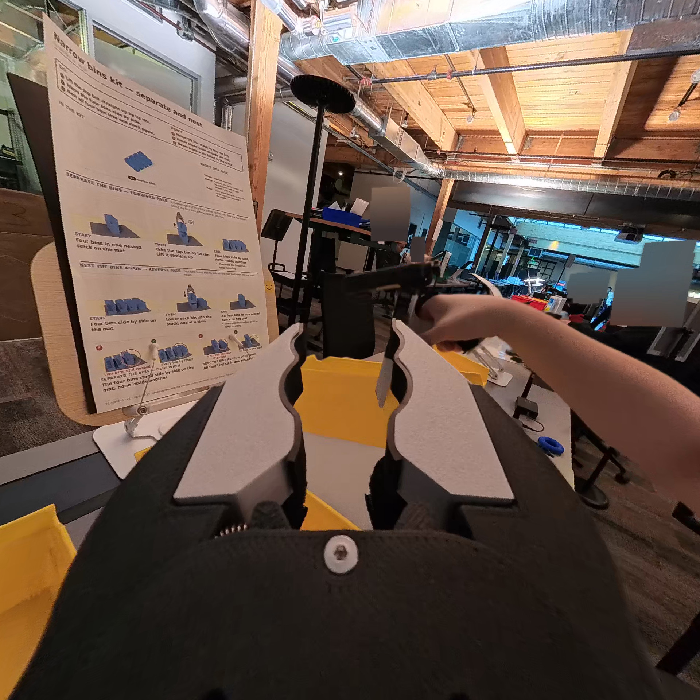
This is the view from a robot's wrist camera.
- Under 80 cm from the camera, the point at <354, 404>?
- yep
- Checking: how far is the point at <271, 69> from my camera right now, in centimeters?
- 255.8 cm
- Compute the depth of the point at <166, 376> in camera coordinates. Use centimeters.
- 43.5 cm
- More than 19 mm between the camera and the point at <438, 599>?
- yep
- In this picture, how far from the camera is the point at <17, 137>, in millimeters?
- 3859 mm
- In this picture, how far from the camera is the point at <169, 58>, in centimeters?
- 299.0 cm
